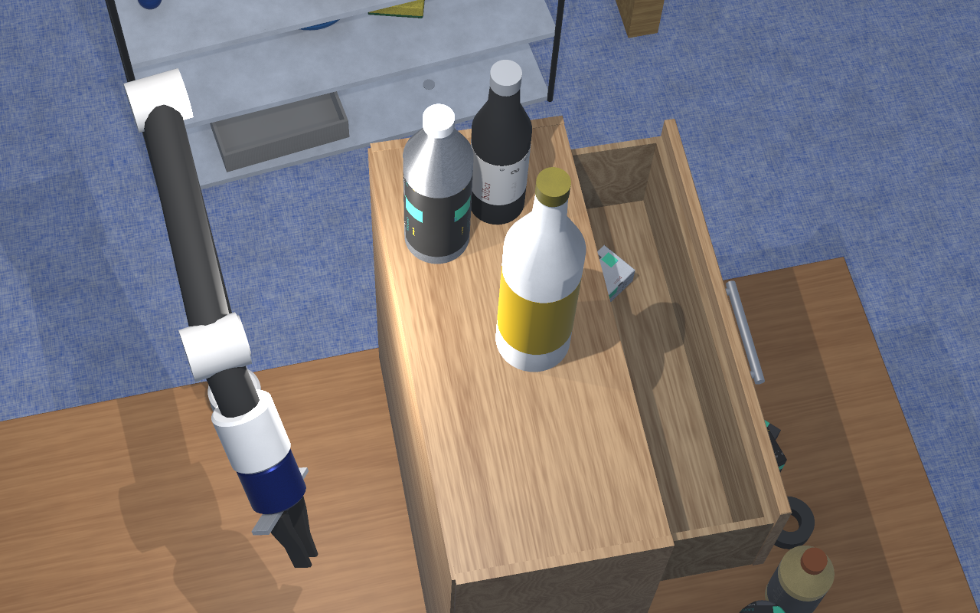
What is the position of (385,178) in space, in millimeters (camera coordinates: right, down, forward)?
(-112, -136, 1767)

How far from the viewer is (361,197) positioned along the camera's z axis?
128.08 inches

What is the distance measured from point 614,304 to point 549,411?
281 mm

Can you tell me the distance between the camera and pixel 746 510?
67.60 inches

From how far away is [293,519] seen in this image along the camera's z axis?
1.723 metres

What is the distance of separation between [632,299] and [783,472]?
1.412 feet

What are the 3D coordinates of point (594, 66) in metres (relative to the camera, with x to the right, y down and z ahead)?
(0.216, -0.496, 3.419)

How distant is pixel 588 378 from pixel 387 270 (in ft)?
0.851

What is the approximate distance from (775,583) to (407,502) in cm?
47.1

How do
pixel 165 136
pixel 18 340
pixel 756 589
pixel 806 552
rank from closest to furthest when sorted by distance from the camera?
pixel 165 136, pixel 806 552, pixel 756 589, pixel 18 340

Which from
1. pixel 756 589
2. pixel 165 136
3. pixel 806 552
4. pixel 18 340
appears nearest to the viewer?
pixel 165 136

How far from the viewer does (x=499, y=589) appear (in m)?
1.602

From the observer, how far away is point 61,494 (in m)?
2.138

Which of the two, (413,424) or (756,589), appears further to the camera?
(756,589)

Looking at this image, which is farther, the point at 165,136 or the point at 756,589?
the point at 756,589

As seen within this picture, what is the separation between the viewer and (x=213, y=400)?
2.168m

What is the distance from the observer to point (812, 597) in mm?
2004

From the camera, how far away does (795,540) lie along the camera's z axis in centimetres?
212.4

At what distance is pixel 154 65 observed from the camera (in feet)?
10.185

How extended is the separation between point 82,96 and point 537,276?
2073mm

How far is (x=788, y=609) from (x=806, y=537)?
0.112m

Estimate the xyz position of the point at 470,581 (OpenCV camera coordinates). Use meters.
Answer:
(-0.018, 0.259, 1.564)
